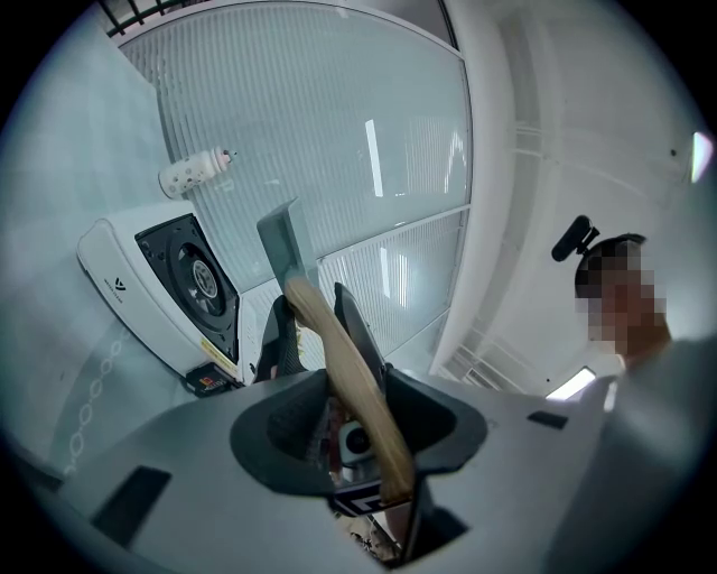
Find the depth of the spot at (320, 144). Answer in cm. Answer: 48.8 centimeters
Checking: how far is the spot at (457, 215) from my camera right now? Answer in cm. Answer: 111.1 centimeters
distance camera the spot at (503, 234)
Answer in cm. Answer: 180.7 centimeters
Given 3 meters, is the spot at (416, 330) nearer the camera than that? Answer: Yes
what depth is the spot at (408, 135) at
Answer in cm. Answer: 61.7 centimeters
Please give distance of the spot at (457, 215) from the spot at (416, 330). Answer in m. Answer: 1.069 meters
